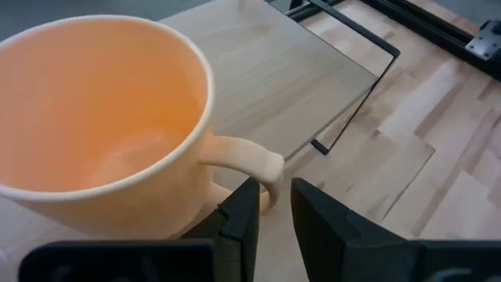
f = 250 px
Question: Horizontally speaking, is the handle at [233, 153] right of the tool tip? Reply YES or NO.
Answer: NO.

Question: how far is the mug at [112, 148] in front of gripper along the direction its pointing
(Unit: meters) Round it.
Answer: 0.04 meters.

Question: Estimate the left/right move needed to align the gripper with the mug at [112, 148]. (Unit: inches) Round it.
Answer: Left by 4 inches.

